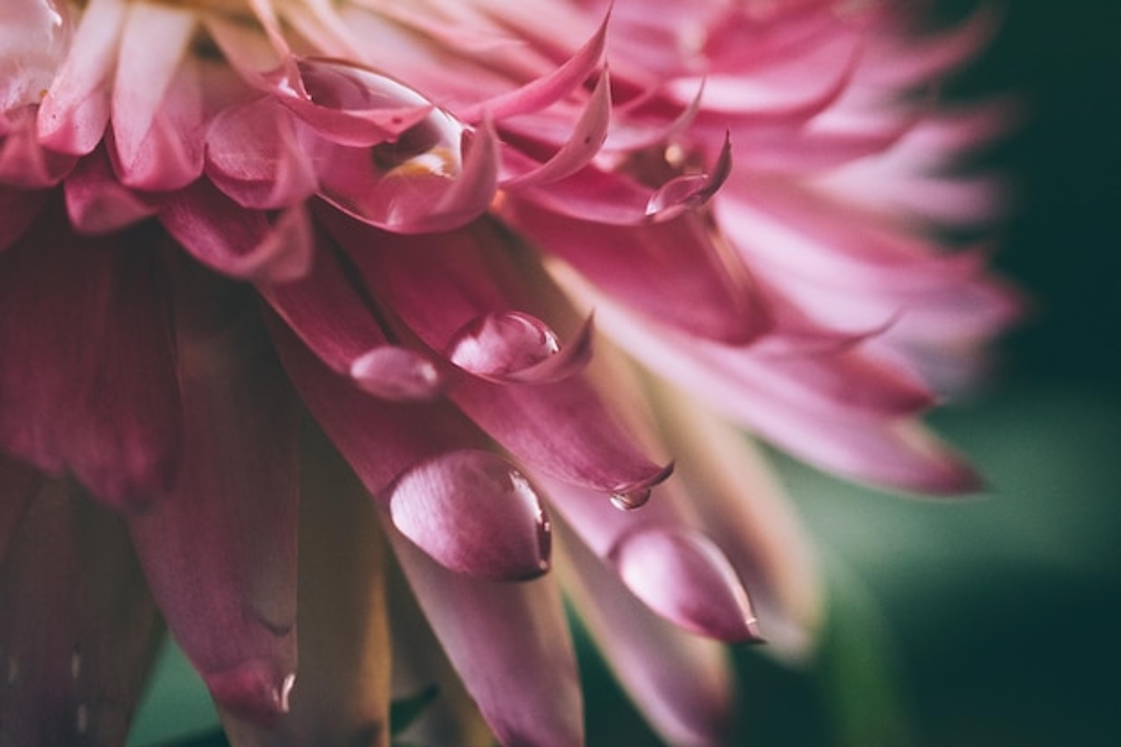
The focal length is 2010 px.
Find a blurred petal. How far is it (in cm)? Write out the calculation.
Position in the image: (230, 511)
Edge pixels: (215, 282), (237, 712)
Size in pixels = √((237 − 215)² + (712 − 282)²) = 431 px
Actual size ≈ 1.6 cm
Depth = focal length × actual size / size in pixels = 2010 × 1.6 / 431 = 7.5 cm
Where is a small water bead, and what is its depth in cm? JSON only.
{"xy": [502, 344], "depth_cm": 7.4}
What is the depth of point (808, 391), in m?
0.096
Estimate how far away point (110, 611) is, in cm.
7.7
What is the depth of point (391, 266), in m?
0.080
